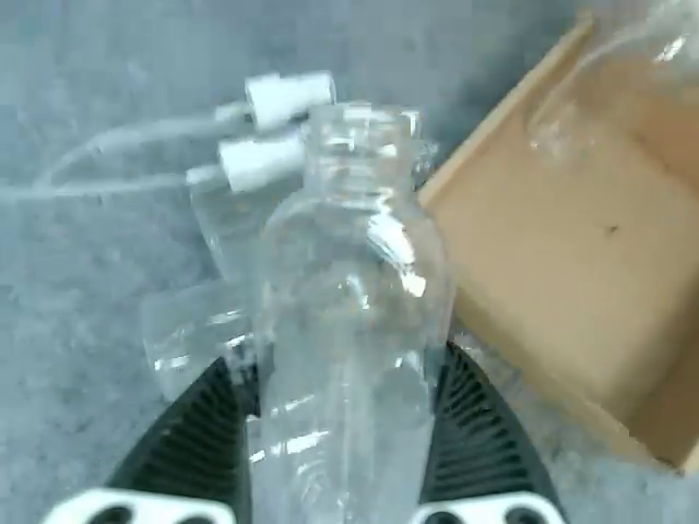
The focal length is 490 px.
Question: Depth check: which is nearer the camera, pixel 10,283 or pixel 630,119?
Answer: pixel 10,283

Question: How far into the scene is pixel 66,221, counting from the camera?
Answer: 8.7 inches

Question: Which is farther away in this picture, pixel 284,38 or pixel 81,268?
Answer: pixel 284,38

